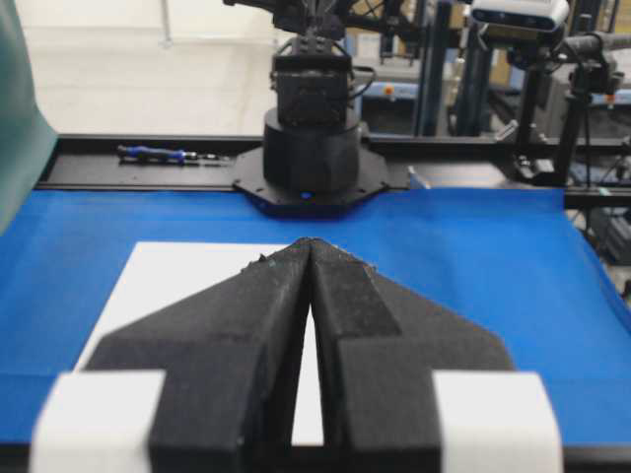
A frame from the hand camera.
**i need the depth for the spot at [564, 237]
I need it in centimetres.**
72.5 cm

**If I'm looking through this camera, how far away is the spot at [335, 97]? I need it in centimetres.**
74.1 cm

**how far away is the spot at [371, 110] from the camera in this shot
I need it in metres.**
2.591 m

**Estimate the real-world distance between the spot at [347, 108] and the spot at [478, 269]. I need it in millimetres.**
655 mm

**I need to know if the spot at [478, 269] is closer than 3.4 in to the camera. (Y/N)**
N

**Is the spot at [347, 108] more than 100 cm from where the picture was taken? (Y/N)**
N

